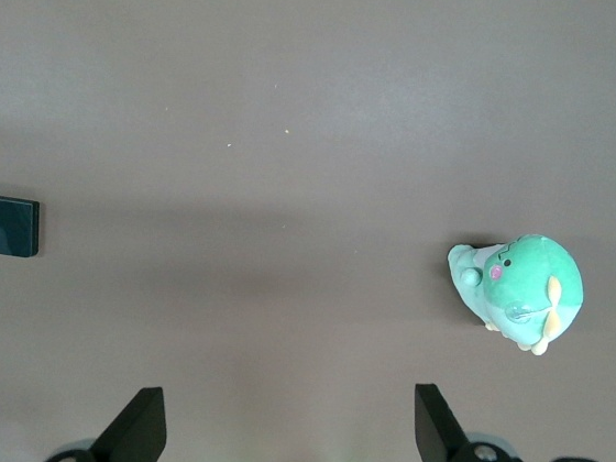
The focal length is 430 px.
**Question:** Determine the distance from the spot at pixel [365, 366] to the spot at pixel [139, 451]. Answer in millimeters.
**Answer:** Approx. 564 millimeters

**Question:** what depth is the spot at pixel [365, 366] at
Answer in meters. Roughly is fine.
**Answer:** Approx. 0.65 meters

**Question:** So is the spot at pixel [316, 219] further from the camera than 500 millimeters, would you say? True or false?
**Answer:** True

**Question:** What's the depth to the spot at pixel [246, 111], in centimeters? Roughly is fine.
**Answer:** Approx. 59 centimeters

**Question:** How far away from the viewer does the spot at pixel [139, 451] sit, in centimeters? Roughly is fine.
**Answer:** Approx. 13 centimeters

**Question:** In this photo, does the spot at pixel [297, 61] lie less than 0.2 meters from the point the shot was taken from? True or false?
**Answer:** False

